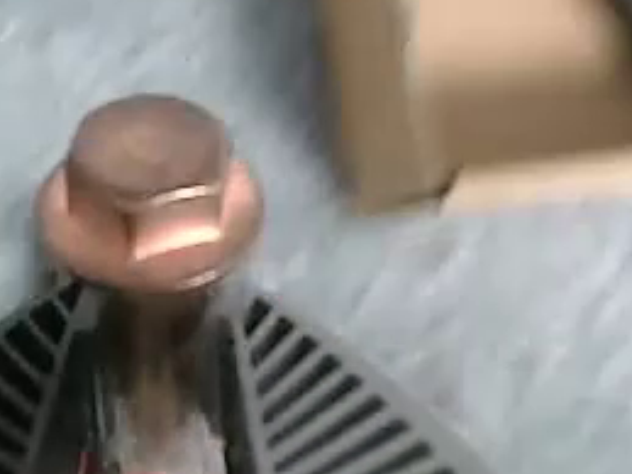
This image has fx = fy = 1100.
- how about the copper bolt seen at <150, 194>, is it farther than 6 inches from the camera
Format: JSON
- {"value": false}
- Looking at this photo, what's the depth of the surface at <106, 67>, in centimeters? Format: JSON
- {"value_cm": 26.0}
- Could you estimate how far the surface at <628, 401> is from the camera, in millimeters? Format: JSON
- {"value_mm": 294}
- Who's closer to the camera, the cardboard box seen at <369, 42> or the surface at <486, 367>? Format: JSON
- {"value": "cardboard box seen at <369, 42>"}
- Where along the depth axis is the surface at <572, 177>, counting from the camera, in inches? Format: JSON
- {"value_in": 9.5}
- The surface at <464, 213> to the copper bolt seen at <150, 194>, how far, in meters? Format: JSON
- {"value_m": 0.194}
